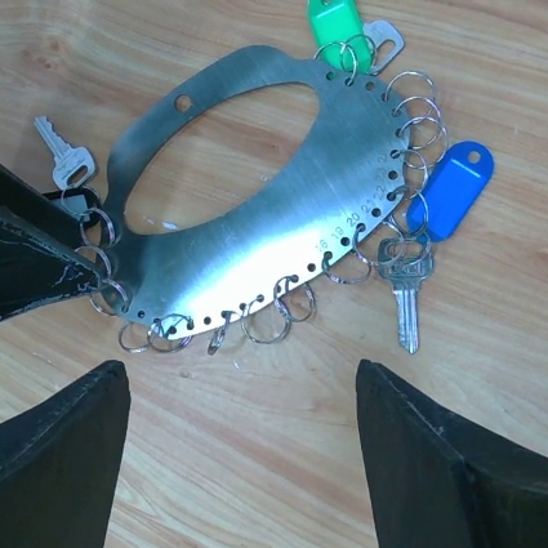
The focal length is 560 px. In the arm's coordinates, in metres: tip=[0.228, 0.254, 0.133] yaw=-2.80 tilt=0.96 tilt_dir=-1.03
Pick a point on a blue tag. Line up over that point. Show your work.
Blue tag: at (466, 168)
Going straight down, the gripper lands at: (299, 357)
Error right in the picture ≈ 0.076 m
Error up in the picture ≈ 0.082 m
Picture right, in the arm's axes = (cos(yaw), sin(yaw)) = (cos(-2.80), sin(-2.80)) = (-0.942, -0.335)
Picture up, in the arm's axes = (-sin(yaw), cos(yaw)) = (0.335, -0.942)
Move = error right · picture right + error up · picture up = 0.076 · (-0.942, -0.335) + 0.082 · (0.335, -0.942) = (-0.044, -0.103) m
Goal = tip + move = (0.228, 0.254) + (-0.044, -0.103) = (0.184, 0.151) m
Length of the move = √((-0.044)² + (-0.103)²) = 0.112 m
Lined up before the move (within 0.02 m)? 0.112 ≥ 0.02, so no
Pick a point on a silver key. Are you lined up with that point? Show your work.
Silver key: at (409, 271)
Going straight down, the gripper lands at: (299, 357)
Error right in the picture ≈ 0.051 m
Error up in the picture ≈ 0.039 m
Picture right, in the arm's axes = (cos(yaw), sin(yaw)) = (cos(-2.80), sin(-2.80)) = (-0.942, -0.335)
Picture up, in the arm's axes = (-sin(yaw), cos(yaw)) = (0.335, -0.942)
Move = error right · picture right + error up · picture up = 0.051 · (-0.942, -0.335) + 0.039 · (0.335, -0.942) = (-0.035, -0.054) m
Goal = tip + move = (0.228, 0.254) + (-0.035, -0.054) = (0.193, 0.200) m
Length of the move = √((-0.035)² + (-0.054)²) = 0.064 m
Lined up (within 0.02 m)? 0.064 ≥ 0.02, so no
